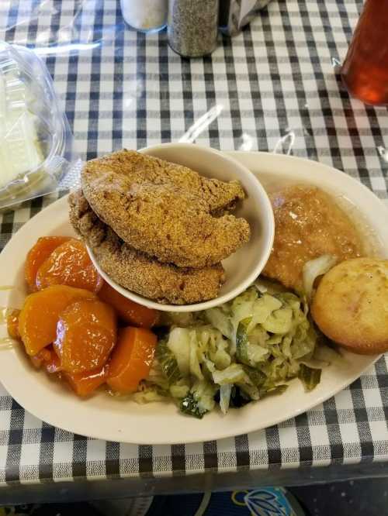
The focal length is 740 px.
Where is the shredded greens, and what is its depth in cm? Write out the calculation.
Pixel: (235, 352)
Edge pixels: (137, 393), (311, 325)
Size in the image = √((311 - 137)² + (393 - 325)²) = 187 px
Physical size ≈ 13.4 cm
Depth = focal length · physical size / size in the image = 740 · 13.4 / 187 = 53.0 cm
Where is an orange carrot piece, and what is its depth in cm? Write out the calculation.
Pixel: (46, 314)
Edge pixels: (23, 343), (70, 287)
Size in the image = √((70 - 23)² + (343 - 287)²) = 73 px
Physical size ≈ 5.2 cm
Depth = focal length · physical size / size in the image = 740 · 5.2 / 73 = 52.7 cm
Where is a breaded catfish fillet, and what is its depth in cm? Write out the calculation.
Pixel: (165, 208)
Edge pixels: (83, 173), (244, 242)
Size in the image = √((244 - 83)² + (242 - 173)²) = 175 px
Physical size ≈ 11.5 cm
Depth = focal length · physical size / size in the image = 740 · 11.5 / 175 = 48.6 cm
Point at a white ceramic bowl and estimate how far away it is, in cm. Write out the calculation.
Pixel: (248, 210)
Edge pixels: (216, 304), (222, 153)
Size in the image = √((222 - 216)² + (304 - 153)²) = 151 px
Physical size ≈ 10.9 cm
Depth = focal length · physical size / size in the image = 740 · 10.9 / 151 = 53.4 cm
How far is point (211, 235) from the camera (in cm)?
49.5
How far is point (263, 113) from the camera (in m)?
0.688
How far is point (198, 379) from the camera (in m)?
0.533
